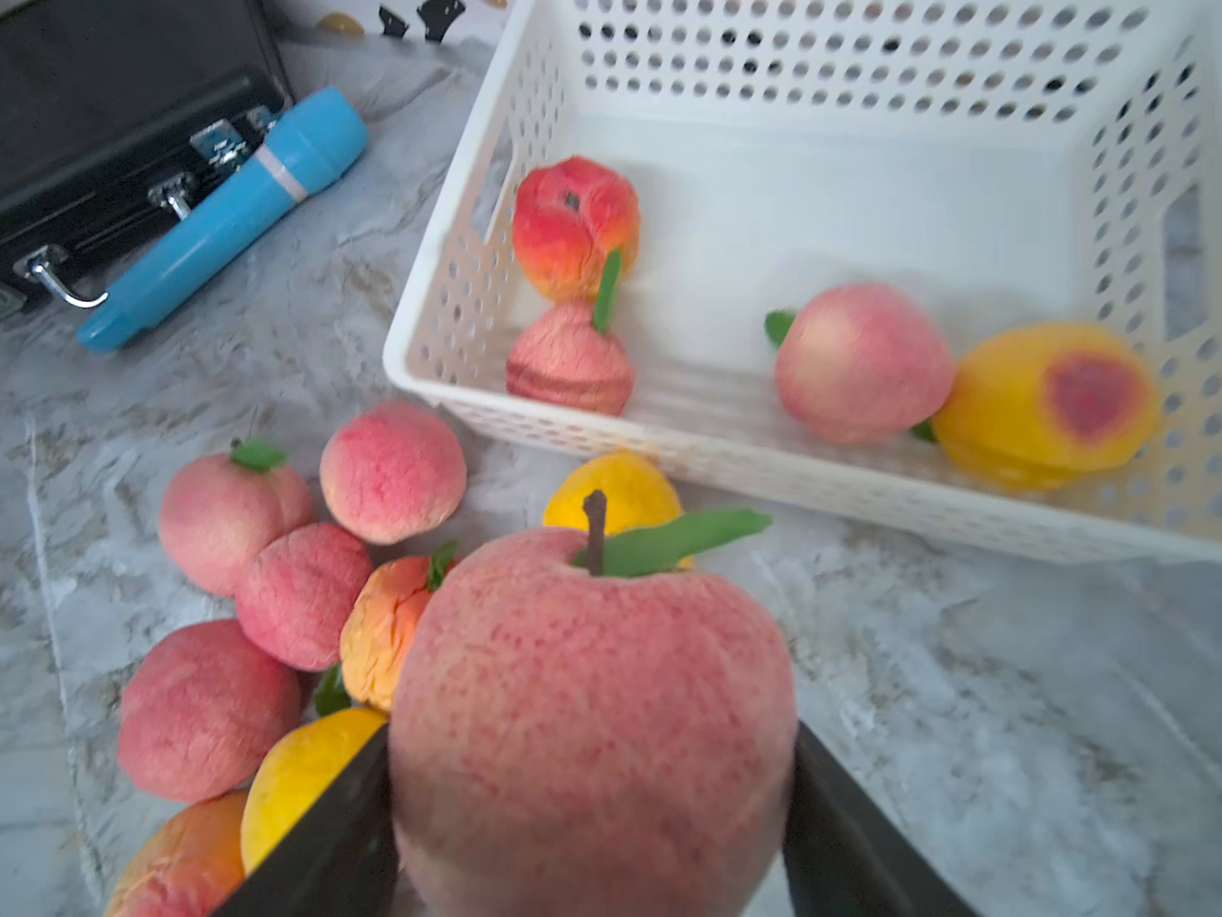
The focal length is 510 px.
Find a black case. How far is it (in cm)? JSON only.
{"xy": [30, 135], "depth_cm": 34.4}
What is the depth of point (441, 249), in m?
0.244
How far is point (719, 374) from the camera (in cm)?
29.2
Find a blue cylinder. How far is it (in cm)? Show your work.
Position in the image: (225, 215)
Edge pixels: (77, 332), (355, 111)
Size in pixels = √((355 − 77)² + (332 − 111)²) = 355 px
Actual size ≈ 23.0 cm
Depth = focal length × actual size ÷ size in pixels = 510 × 23.0 ÷ 355 = 33.0 cm
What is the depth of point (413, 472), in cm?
24.1
